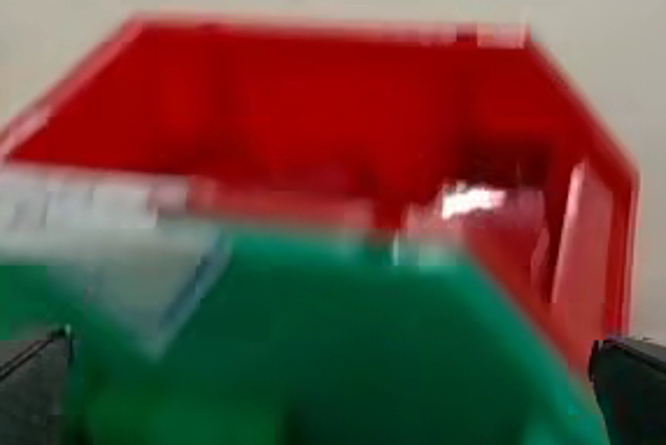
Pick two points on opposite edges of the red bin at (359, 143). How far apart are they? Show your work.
Actual size ≈ 19.0 cm
Opposite edges: (82, 63), (632, 223)
Size in pixels = √((632 − 82)² + (223 − 63)²) = 573 px
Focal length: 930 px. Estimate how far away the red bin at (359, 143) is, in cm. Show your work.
Distance from the camera = focal length × actual size / size in pixels = 930 × 19.0 / 573 = 30.8 cm
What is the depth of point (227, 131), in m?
0.346
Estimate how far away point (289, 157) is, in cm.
34.1
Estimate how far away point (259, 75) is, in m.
0.332
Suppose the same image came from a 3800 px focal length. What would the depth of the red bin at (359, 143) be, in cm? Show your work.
Distance from the camera = focal length × actual size / size in pixels = 3800 × 19.0 / 573 = 126.0 cm
